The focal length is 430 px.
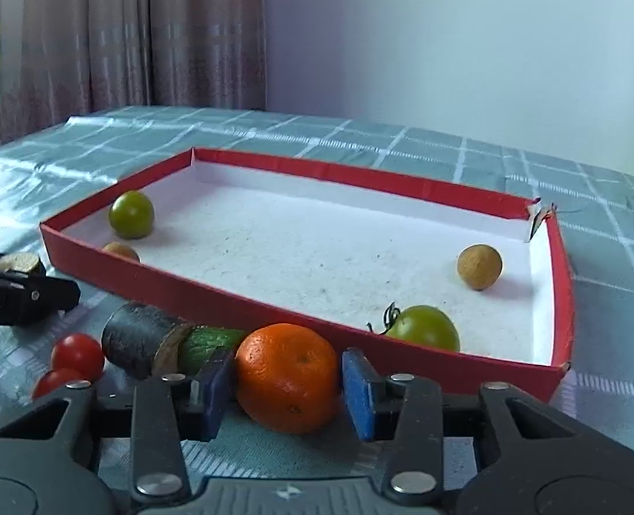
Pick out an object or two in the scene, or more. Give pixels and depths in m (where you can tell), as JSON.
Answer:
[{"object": "orange", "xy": [286, 377], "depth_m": 0.129}, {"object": "avocado", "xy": [208, 344]}]

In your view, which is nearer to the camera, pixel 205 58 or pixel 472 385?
pixel 472 385

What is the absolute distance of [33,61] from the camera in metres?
0.815

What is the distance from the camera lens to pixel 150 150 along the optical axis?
51.5 cm

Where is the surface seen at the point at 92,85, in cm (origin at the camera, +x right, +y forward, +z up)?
(-56.5, 93.0, 44.0)

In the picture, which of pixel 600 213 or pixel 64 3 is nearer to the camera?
pixel 600 213

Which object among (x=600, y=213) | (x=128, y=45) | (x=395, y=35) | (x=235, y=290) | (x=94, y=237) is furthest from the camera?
(x=395, y=35)

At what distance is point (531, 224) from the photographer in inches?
12.30

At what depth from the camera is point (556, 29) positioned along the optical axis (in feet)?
2.715

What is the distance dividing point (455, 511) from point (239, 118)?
0.679 metres

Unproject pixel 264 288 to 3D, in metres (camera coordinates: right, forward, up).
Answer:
(-0.032, 0.261, -0.019)

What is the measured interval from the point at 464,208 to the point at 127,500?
32.2cm

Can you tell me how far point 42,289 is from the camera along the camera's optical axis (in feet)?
0.641

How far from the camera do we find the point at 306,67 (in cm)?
129.9

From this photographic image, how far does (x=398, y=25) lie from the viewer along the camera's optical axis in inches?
42.16

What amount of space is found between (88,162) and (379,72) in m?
0.937

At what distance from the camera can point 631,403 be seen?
17.5 centimetres

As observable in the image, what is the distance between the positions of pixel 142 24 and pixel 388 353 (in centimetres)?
116.0
